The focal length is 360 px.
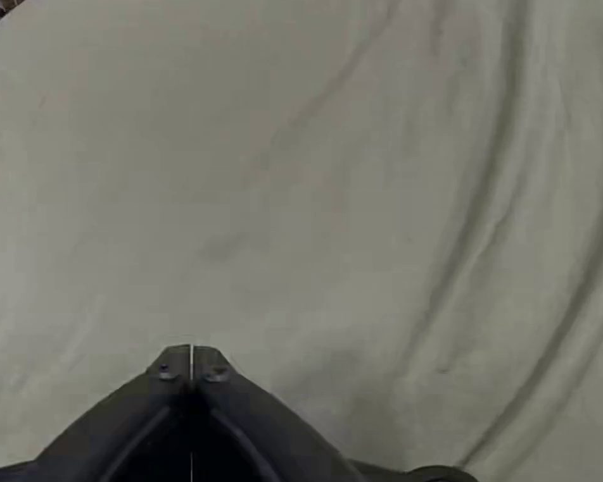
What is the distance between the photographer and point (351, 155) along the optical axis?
156 mm

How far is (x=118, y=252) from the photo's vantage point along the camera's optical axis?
0.556 ft

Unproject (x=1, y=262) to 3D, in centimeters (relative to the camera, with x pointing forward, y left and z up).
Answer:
(19.2, 20.7, -2.3)

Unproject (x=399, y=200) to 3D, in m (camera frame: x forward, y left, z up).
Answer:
(0.142, -0.040, 0.015)

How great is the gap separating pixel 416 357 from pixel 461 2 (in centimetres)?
19.3

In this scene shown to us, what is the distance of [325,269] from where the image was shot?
14.0 cm

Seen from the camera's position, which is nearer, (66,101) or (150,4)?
(66,101)

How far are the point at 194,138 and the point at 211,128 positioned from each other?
11 millimetres

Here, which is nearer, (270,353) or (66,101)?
(270,353)

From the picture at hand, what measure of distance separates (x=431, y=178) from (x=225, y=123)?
111mm

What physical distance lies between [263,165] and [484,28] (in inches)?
5.73

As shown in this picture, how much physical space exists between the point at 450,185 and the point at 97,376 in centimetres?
17.6

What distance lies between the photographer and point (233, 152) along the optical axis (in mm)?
175

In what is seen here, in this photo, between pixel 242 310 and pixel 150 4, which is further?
pixel 150 4

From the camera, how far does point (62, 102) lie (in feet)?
0.851

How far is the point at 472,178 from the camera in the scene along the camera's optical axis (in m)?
0.136

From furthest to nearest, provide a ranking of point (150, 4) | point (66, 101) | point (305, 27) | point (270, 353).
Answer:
point (150, 4) > point (66, 101) > point (305, 27) > point (270, 353)

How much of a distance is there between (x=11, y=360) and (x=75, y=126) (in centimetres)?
18.6

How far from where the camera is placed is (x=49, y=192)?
0.206 meters

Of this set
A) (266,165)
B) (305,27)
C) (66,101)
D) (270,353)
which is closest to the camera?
(270,353)

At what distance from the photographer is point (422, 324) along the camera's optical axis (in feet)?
0.404

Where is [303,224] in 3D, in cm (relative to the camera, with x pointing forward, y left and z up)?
(14.9, -0.1, 0.7)

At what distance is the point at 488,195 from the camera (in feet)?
0.434
